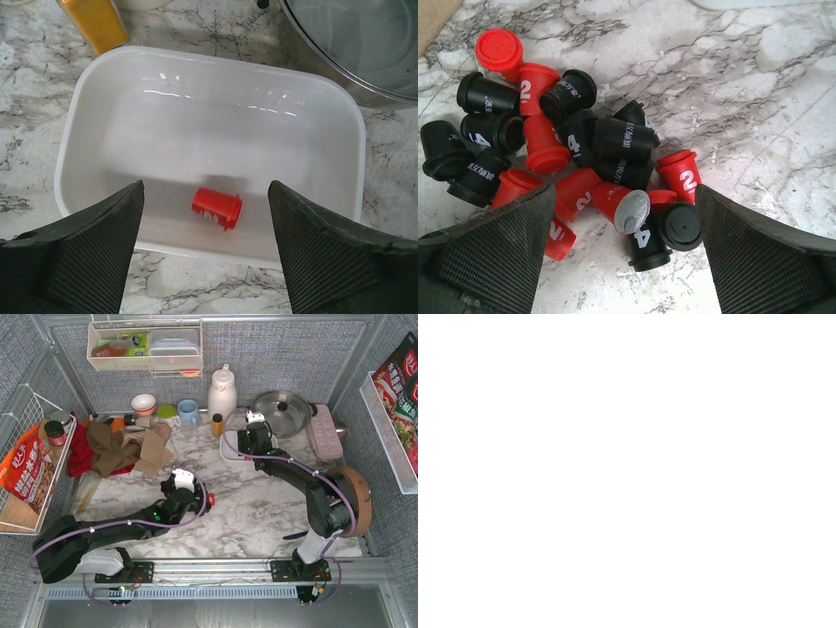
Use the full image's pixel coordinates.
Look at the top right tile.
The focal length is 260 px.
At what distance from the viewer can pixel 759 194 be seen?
0.787ft

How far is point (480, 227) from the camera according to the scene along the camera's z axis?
83 millimetres

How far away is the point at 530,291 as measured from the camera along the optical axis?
112 mm

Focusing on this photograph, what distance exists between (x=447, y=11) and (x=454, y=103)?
89 millimetres

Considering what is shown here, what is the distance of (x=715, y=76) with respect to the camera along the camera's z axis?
0.258 meters

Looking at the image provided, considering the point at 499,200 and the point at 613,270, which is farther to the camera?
the point at 613,270

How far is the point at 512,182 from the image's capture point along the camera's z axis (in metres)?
0.189

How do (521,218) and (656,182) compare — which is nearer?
(521,218)

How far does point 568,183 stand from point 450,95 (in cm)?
14.2

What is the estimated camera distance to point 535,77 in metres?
0.210

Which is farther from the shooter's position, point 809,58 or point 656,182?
point 809,58

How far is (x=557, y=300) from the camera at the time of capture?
0.209 m

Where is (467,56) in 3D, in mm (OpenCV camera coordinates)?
(-151, -96, 240)

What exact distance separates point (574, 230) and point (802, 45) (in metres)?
0.303

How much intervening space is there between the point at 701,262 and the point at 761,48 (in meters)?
0.227

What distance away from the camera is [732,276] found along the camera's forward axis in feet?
0.305

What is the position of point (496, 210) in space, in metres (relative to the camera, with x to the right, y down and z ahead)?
(-0.052, 0.021, 0.101)
